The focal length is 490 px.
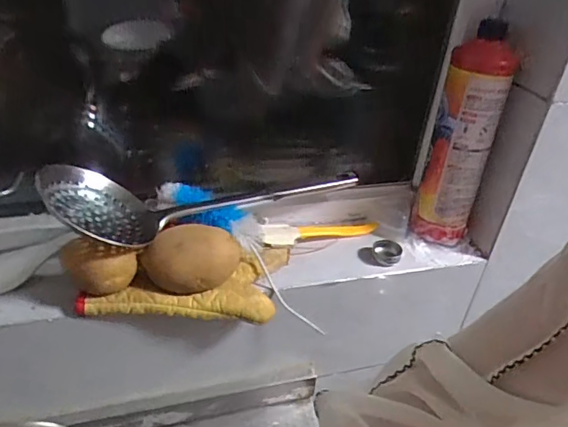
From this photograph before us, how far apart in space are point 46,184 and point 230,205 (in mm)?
190

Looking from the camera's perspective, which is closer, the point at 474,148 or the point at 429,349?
the point at 429,349

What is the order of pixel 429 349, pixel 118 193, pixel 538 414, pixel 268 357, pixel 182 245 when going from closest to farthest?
pixel 538 414 < pixel 429 349 < pixel 182 245 < pixel 118 193 < pixel 268 357

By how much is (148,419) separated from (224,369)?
10.9 centimetres

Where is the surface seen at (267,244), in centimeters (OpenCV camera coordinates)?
(-2.0, 3.7, 58.3)

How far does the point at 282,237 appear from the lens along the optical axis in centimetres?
60.1

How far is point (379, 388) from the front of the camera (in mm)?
378

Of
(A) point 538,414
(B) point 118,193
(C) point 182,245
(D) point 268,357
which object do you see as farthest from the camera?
(D) point 268,357

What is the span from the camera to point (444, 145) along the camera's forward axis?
0.58 meters

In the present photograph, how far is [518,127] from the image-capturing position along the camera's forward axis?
0.55 metres

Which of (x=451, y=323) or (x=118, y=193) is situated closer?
(x=118, y=193)

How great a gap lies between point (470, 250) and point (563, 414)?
34.4 cm

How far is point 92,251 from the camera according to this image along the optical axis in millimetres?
482

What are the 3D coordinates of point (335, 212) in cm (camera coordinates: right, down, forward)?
(7.1, -0.1, 67.2)

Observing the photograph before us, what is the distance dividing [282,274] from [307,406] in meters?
0.21

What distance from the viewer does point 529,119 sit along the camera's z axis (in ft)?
1.76

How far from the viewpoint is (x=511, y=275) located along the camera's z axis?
0.65 metres

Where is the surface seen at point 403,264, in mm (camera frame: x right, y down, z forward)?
(151, 63, 615)

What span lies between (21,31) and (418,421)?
569 millimetres

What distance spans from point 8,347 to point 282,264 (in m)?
0.30

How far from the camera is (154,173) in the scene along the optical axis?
0.66 meters

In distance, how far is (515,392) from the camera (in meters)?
0.32

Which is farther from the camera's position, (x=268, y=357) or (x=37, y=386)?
(x=268, y=357)
